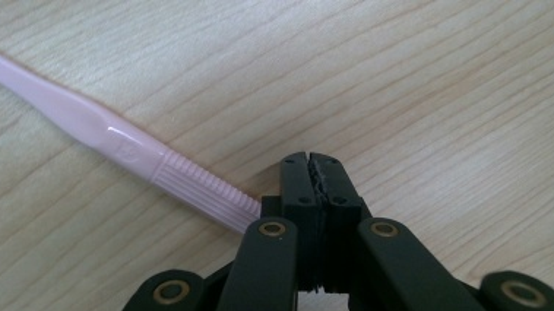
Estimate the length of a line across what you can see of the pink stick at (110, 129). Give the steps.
Real size ≈ 1.2 cm
Edges: (98, 150), (118, 116)
Size in the image = √((118 - 98)² + (150 - 116)²) = 39 px
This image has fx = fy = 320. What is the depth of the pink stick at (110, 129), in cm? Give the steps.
Distance from the camera = focal length · real size / size in the image = 320 · 1.2 / 39 = 9.8 cm
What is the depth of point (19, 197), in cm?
9.4
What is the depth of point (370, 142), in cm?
11.2
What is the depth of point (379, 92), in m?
0.110
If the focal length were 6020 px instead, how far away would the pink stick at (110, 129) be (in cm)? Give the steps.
Distance from the camera = focal length · real size / size in the image = 6020 · 1.2 / 39 = 185.2 cm
